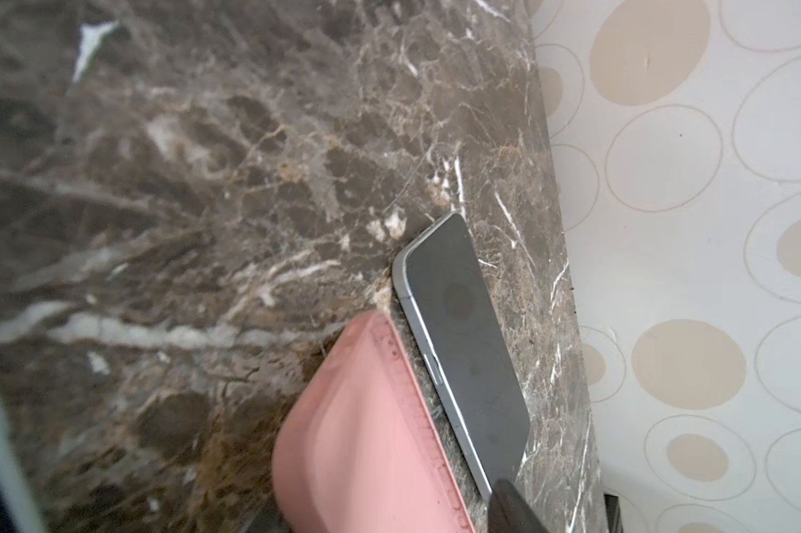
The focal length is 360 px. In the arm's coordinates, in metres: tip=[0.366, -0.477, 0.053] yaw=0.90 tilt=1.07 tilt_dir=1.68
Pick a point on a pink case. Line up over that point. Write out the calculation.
Pink case: pixel (387, 530)
Going straight down, the gripper lands at: (311, 479)
Offset right in the image ~ 0.024 m
Offset up in the image ~ -0.018 m
Image right, in the arm's axes = (cos(yaw), sin(yaw)) = (cos(0.90), sin(0.90)) = (0.622, 0.783)
Image up, in the arm's axes = (-sin(yaw), cos(yaw)) = (-0.783, 0.622)
Move = offset right * image right + offset up * image up = 0.024 * (0.622, 0.783) + (-0.018) * (-0.783, 0.622) = (0.029, 0.008) m
New position = tip + move = (0.366, -0.477) + (0.029, 0.008) = (0.395, -0.469) m
Distance to move = sqrt(0.029**2 + 0.008**2) = 0.030 m
Lined up already (within 0.02 m)? 0.030 >= 0.02, so no
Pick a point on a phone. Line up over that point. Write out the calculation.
Phone: pixel (437, 274)
Going straight down, the gripper lands at: (311, 479)
Offset right in the image ~ 0.063 m
Offset up in the image ~ 0.074 m
Image right, in the arm's axes = (cos(yaw), sin(yaw)) = (cos(0.90), sin(0.90)) = (0.622, 0.783)
Image up, in the arm's axes = (-sin(yaw), cos(yaw)) = (-0.783, 0.622)
Move = offset right * image right + offset up * image up = 0.063 * (0.622, 0.783) + 0.074 * (-0.783, 0.622) = (-0.019, 0.095) m
New position = tip + move = (0.366, -0.477) + (-0.019, 0.095) = (0.347, -0.382) m
Distance to move = sqrt((-0.019)**2 + 0.095**2) = 0.097 m
Lined up already (within 0.02 m)? 0.097 >= 0.02, so no
